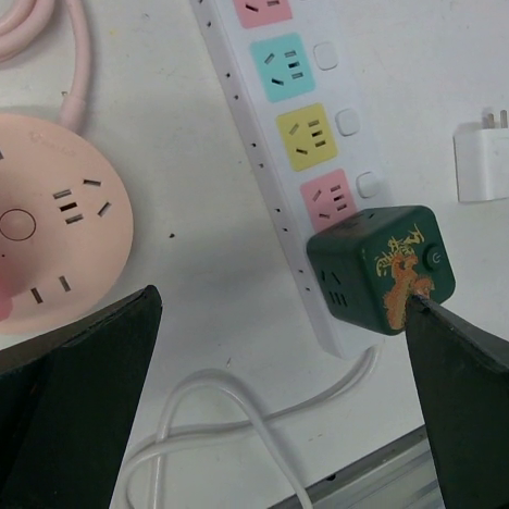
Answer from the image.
Operator: If a flash went off at the camera, which object would its light reach last, the pink round socket or the white adapter?
Robot: the white adapter
Operator: If a sheet slid horizontally across the camera's lens and covered the pink round socket before the white adapter, which side did it come in from, right or left?
Robot: left
Operator: Using top-left origin pixel coordinates, which of the green cube @ (382, 268) or the power strip has the minimum vertical coordinate?
Robot: the power strip
Operator: If this photo were converted to a disparity image with closer points shown lighter, which would be lighter, the green cube @ (382, 268) or the white adapter?
Robot: the green cube
Operator: With only rightward moves allowed in the camera's view, which of the pink round socket or the power strip should be moved to close the gap between them?
Robot: the pink round socket
Operator: To slide the power strip until it touches the green cube @ (382, 268), which way, left or right, must the power strip be pushed as seen in the image?
Robot: right
